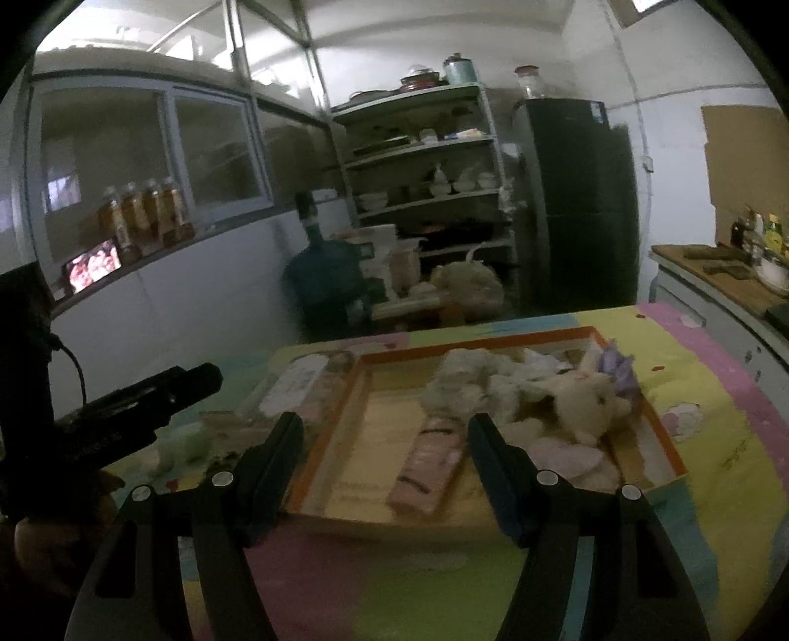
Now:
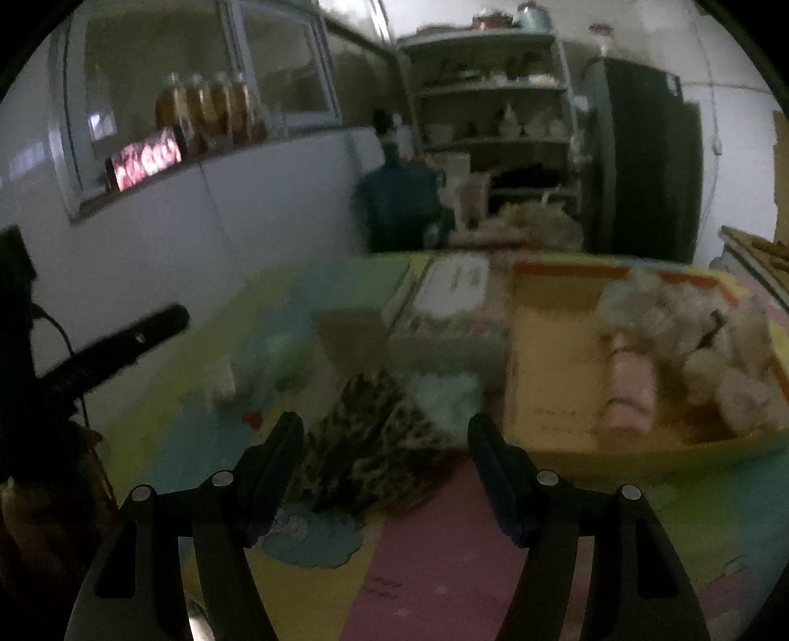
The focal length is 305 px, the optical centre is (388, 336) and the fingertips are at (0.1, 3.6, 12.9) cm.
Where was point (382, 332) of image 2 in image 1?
[239, 425]
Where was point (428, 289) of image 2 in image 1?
[274, 390]
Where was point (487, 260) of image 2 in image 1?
[327, 360]
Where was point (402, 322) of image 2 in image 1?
[248, 418]
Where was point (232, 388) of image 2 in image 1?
[158, 462]
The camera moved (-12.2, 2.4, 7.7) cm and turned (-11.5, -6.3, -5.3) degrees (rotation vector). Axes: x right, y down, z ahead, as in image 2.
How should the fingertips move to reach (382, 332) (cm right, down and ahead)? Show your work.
Same point in image 1: (239, 425)
Lens distortion: too large to triangulate
Depth by eye ~ 22.8 cm
Right of the camera = (x - centre x) * depth / focal length = (382 - 388) * 22.8 / 305 = -0.4 cm
Down from the camera = (y - centre y) * depth / focal length = (332 - 336) * 22.8 / 305 = -0.3 cm
Offset = (right, down, depth) - fingertips = (-0.4, -0.3, 22.8) - (0.1, 3.6, 12.9) = (-0.5, -3.9, 9.9) cm
Would closing now pinch that exact spot? no
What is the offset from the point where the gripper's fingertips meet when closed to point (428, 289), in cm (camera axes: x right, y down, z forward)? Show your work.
Same point in image 1: (274, 390)
Lens distortion: too large to triangulate
Depth by eye ~ 24.2 cm
Right of the camera = (x - centre x) * depth / focal length = (428 - 388) * 24.2 / 305 = 3.2 cm
Down from the camera = (y - centre y) * depth / focal length = (289 - 336) * 24.2 / 305 = -3.7 cm
Offset = (right, down, depth) - fingertips = (3.2, -3.7, 24.2) - (0.1, 3.6, 12.9) = (3.1, -7.3, 11.3) cm
Would closing now pinch that exact spot? no
